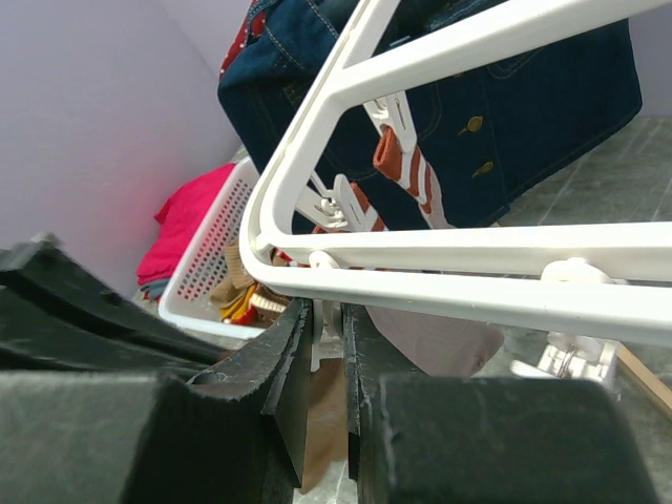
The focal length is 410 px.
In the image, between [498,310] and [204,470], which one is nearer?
[204,470]

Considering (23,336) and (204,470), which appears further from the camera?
(23,336)

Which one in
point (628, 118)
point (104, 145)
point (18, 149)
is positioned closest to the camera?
point (628, 118)

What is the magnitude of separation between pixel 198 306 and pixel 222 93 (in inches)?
17.46

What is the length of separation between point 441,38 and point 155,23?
934mm

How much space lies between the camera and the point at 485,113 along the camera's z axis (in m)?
0.452

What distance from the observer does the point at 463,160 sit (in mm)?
484

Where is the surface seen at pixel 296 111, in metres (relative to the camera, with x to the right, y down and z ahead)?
(-0.041, -0.120, 0.359)

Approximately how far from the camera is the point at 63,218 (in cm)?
78.0

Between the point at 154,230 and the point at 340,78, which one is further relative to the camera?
the point at 154,230

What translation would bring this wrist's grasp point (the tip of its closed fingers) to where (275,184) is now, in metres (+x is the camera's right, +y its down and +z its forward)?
(-0.022, -0.045, 0.017)

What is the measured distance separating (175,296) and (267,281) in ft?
1.917

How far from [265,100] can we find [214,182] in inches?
21.35

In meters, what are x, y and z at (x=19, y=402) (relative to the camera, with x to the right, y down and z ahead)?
(-0.026, 0.012, 0.033)

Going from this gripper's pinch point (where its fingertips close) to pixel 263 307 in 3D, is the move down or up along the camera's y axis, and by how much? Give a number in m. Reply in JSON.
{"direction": "down", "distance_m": 0.062}

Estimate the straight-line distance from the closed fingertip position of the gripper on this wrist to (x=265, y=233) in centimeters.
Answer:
3.4

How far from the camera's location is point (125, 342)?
188 mm

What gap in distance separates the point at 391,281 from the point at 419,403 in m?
0.074

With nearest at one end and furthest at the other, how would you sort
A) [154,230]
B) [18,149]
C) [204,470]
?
[204,470] < [18,149] < [154,230]

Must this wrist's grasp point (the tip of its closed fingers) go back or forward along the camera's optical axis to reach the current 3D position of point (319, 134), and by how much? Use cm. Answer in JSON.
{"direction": "forward", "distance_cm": 3.1}

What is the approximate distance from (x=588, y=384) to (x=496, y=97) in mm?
470

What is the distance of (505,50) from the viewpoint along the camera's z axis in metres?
0.136

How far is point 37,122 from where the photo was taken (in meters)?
0.722

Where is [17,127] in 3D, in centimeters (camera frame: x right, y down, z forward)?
(-56.0, -20.9, 70.0)

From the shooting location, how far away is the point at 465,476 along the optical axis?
29 mm

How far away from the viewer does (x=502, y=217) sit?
605mm

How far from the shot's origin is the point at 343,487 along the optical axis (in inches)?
19.15
